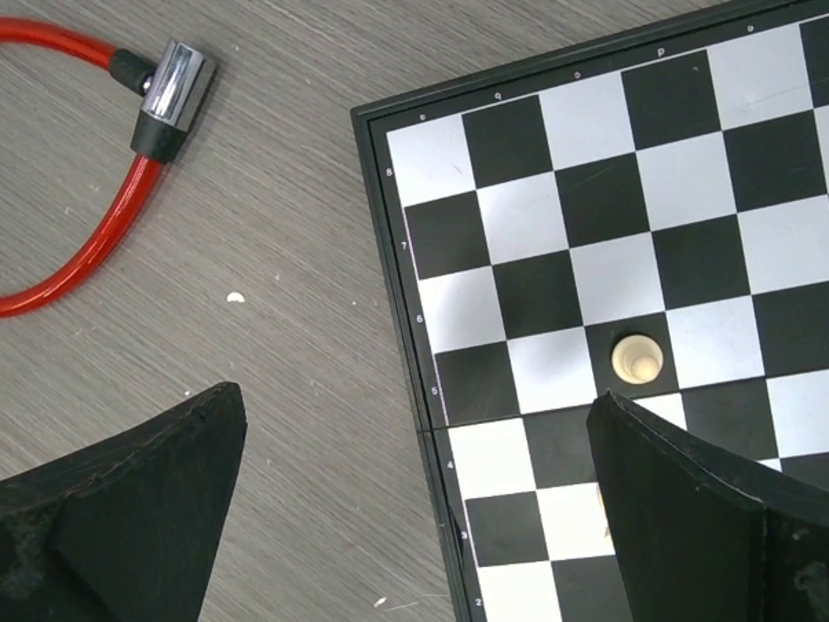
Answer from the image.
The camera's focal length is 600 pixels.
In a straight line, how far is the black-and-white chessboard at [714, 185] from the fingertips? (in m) 0.181
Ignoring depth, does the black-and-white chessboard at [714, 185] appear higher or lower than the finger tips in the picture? higher
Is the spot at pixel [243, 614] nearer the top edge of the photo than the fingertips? no
